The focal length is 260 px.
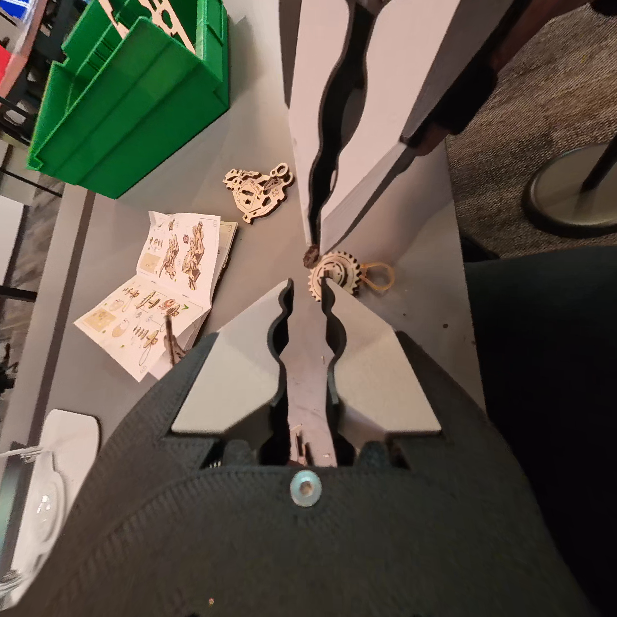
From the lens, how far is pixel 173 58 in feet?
0.830

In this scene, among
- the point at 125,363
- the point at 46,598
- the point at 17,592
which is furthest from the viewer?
the point at 17,592

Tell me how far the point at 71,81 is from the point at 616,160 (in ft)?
3.389

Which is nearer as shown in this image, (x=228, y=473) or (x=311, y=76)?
(x=228, y=473)

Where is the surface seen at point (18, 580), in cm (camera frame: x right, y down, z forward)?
(-33.5, 31.4, 29.9)

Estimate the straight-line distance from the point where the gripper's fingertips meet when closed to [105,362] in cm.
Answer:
33.7

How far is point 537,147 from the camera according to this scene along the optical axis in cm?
72.8

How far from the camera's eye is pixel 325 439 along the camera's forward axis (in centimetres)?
17.2

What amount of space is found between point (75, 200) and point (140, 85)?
0.409m

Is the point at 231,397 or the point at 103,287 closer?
the point at 231,397

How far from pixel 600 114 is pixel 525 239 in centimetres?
36.4

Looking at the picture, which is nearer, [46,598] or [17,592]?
[46,598]

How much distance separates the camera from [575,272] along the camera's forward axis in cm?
15.9

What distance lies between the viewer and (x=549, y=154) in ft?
2.337

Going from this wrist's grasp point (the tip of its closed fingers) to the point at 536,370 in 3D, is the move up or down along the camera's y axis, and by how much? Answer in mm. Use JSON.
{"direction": "down", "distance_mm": 48}

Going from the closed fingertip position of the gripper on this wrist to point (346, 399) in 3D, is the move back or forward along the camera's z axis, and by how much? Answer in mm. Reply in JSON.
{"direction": "back", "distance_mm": 81}

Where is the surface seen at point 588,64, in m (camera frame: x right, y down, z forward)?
(0.767, -0.668, 0.709)

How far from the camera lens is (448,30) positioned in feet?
0.247

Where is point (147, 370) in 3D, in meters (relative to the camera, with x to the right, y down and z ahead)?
(-0.139, 0.053, 0.222)

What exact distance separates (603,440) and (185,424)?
17.4 cm

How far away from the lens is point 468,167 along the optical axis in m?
0.810

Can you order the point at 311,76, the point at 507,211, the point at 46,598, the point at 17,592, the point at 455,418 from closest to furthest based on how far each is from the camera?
the point at 46,598, the point at 455,418, the point at 311,76, the point at 17,592, the point at 507,211

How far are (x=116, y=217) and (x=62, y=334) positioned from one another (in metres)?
0.214

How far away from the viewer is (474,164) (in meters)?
0.804

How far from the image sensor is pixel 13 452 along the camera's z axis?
315 mm

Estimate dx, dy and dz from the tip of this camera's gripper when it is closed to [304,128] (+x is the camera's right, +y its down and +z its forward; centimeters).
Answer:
(-0.2, -6.6, -3.5)

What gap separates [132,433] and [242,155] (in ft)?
0.969
